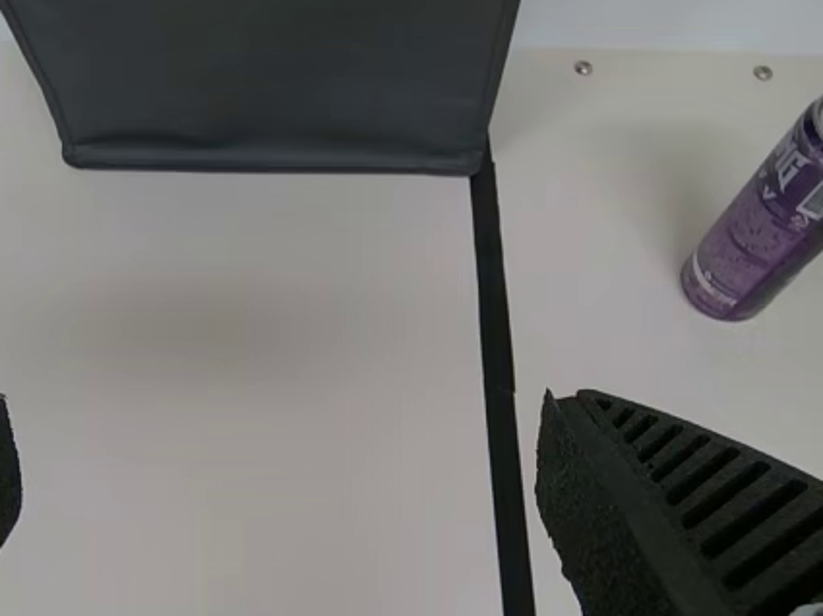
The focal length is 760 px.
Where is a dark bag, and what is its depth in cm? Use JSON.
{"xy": [196, 35], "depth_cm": 44.5}
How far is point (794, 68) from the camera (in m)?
0.593
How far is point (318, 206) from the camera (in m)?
0.529
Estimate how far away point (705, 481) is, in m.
0.089
